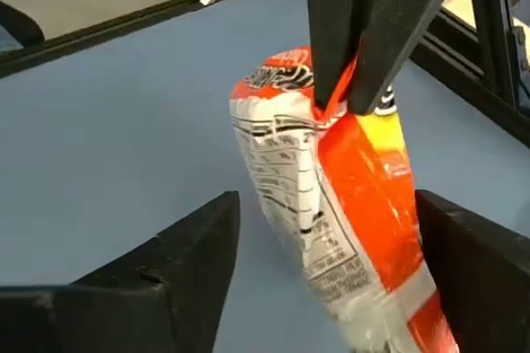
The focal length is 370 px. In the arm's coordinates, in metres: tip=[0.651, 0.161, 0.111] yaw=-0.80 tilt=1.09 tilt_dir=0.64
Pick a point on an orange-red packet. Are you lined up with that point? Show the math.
Orange-red packet: pixel (376, 218)
Going straight down, the gripper lands at: (334, 212)
Error right in the image ≈ 0.000 m
Error up in the image ≈ -0.016 m
Image right, in the arm's axes = (cos(yaw), sin(yaw)) = (cos(-0.80), sin(-0.80)) = (0.697, -0.717)
Image up, in the arm's axes = (-sin(yaw), cos(yaw)) = (0.717, 0.697)
Move = error right × image right + error up × image up = 0.000 × (0.697, -0.717) + (-0.016) × (0.717, 0.697) = (-0.011, -0.011) m
New position = tip + move = (0.651, 0.161) + (-0.011, -0.011) = (0.640, 0.150) m
Length of the move = √((-0.011)² + (-0.011)²) = 0.016 m
Lined up (within 0.02 m)? 0.016 < 0.02, so yes
